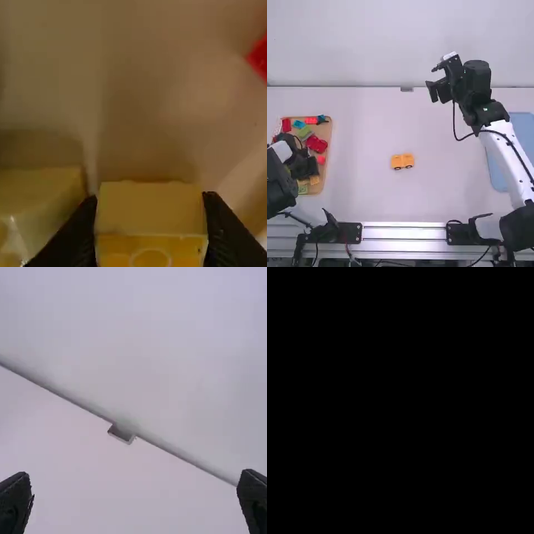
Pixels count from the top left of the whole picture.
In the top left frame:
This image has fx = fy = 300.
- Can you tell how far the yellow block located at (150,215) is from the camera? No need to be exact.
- 0.08 meters
